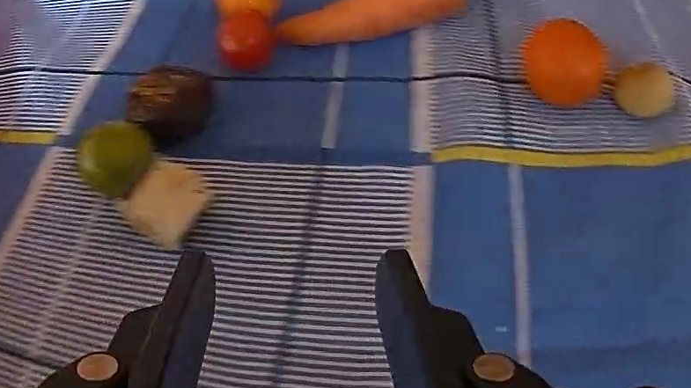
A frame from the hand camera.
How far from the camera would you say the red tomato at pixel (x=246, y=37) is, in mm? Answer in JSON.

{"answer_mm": 257}

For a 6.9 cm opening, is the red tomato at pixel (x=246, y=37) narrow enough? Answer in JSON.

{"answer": true}

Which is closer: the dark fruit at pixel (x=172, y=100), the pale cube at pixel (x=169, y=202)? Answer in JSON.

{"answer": "pale cube"}

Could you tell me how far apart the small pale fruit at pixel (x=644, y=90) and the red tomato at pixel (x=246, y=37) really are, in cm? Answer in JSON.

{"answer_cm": 18.5}

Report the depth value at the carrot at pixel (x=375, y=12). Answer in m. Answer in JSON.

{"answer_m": 0.259}

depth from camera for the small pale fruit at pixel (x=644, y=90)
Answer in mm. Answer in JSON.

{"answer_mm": 196}

